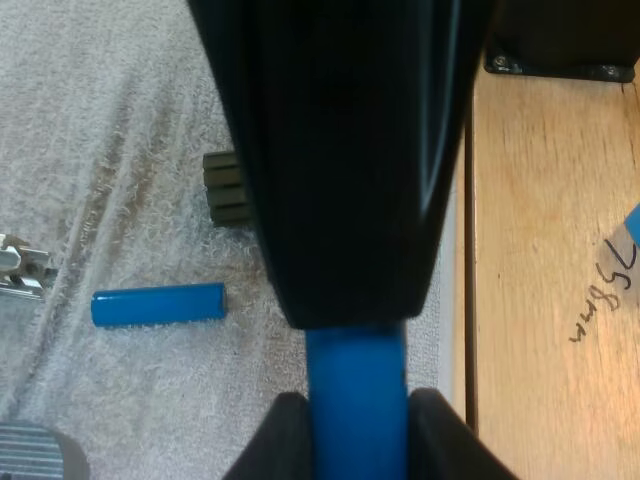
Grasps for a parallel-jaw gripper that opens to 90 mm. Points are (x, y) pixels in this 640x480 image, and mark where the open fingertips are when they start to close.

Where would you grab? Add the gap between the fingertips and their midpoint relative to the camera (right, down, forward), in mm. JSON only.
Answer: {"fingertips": [[161, 348], [164, 274]], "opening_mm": 40, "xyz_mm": [-87, 30, 314]}

